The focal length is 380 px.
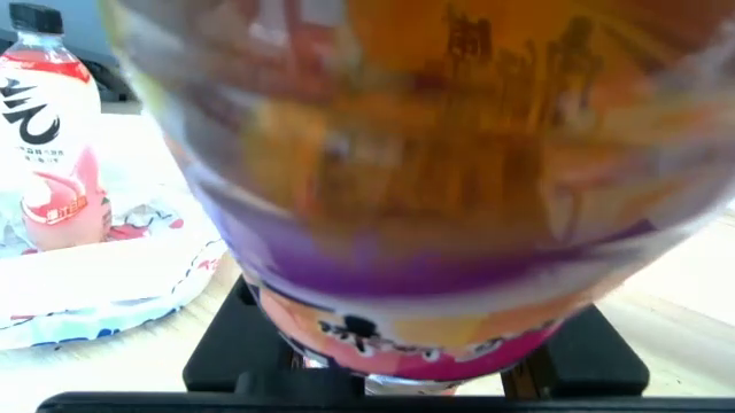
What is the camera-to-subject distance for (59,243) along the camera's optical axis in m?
0.33

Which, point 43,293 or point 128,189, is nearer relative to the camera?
point 43,293

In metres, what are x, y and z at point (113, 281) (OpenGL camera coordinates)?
(-0.183, -0.053, -0.270)

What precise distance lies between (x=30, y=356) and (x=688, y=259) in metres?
0.64

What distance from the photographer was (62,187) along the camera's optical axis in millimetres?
314

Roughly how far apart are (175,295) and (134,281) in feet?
0.11

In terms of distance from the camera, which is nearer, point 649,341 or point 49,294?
point 49,294

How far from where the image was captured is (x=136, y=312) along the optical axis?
28.1cm

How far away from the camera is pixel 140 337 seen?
0.28m

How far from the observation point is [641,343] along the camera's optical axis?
1.305ft

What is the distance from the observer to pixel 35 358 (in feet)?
0.83

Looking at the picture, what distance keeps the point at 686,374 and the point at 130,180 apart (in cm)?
59.3

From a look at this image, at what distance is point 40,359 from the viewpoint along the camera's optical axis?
0.832ft

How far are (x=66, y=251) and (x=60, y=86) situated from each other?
127 millimetres

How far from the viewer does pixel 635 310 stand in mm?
451

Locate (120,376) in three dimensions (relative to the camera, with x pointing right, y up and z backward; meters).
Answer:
(-0.168, -0.114, -0.254)

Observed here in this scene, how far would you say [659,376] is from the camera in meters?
0.36

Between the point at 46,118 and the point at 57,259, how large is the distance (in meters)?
0.11

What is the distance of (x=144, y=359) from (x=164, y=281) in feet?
0.18

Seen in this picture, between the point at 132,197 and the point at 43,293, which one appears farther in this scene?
the point at 132,197

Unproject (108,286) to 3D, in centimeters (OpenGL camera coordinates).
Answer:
(-18.6, -5.6, -26.9)
